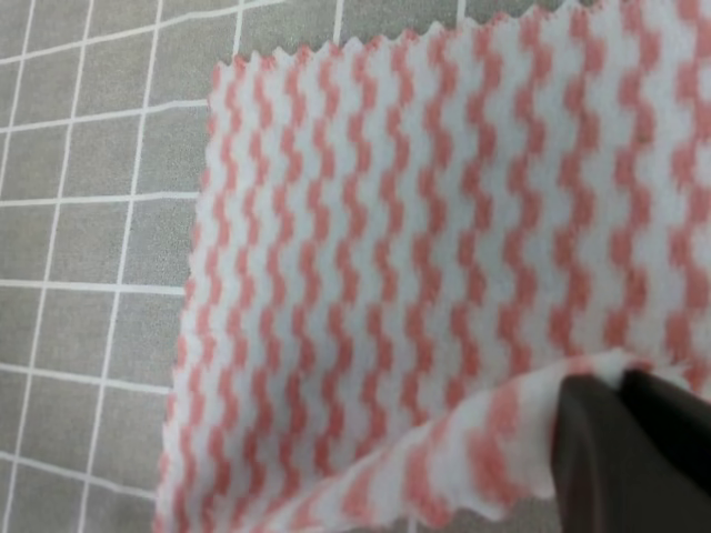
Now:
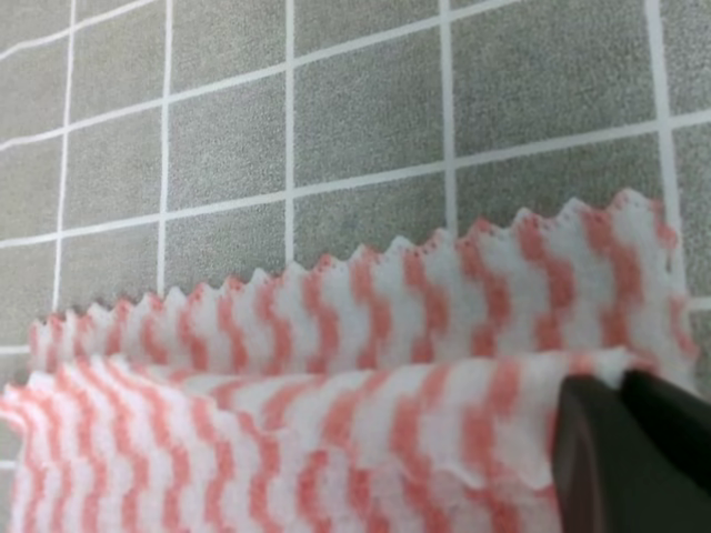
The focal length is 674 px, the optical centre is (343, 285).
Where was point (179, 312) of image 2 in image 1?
[356, 57]
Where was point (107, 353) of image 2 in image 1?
[285, 91]
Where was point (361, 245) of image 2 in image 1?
[534, 5]
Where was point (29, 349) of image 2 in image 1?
[207, 88]
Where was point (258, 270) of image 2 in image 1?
[435, 23]
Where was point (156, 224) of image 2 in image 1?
out of view
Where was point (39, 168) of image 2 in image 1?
out of view
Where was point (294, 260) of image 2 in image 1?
[469, 17]
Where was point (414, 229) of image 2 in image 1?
out of view
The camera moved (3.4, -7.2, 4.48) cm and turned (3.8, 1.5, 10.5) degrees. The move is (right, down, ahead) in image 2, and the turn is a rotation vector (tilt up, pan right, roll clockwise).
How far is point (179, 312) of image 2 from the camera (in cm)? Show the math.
Same point in image 1: (356, 57)
Lens distortion: small
Corrected for the turn = (356, 57) rotated by (-3.8, -1.5, -10.5) degrees = (301, 108)
Shift in y = 108 - 312 = -204 px
Pixels from centre = 108 - 285 = -177 px
Depth = (focal length * move down - pixels from centre * move ahead) / shift = (674 * (-7.2) - (-177) * 4.48) / (-204) = (-4852.8 - (-792.96)) / (-204) = -4059.84 / (-204) = 19.9 cm
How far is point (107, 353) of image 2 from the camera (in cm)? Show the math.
Same point in image 1: (285, 91)
Lens distortion: small
Corrected for the turn = (285, 91) rotated by (-3.8, -1.5, -10.5) degrees = (238, 153)
Shift in y = 153 - 353 = -200 px
Pixels from centre = 153 - 285 = -132 px
Depth = (focal length * move down - pixels from centre * move ahead) / shift = (674 * (-7.2) - (-132) * 4.48) / (-200) = (-4852.8 - (-591.36)) / (-200) = -4261.44 / (-200) = 21.3 cm
